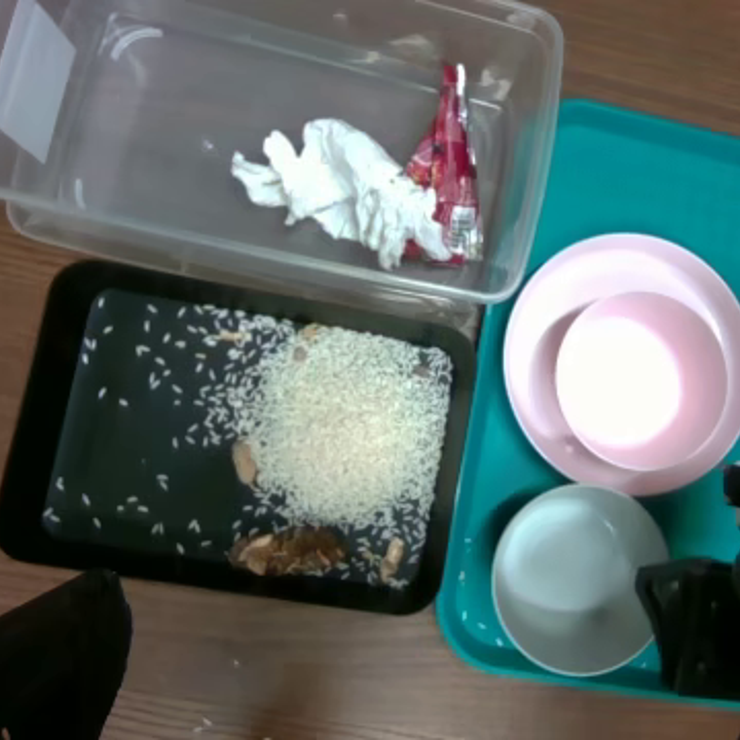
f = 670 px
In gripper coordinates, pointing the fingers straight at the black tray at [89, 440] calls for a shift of 23.6 cm left and 15.9 cm down.
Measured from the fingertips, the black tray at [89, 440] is 41.1 cm away.
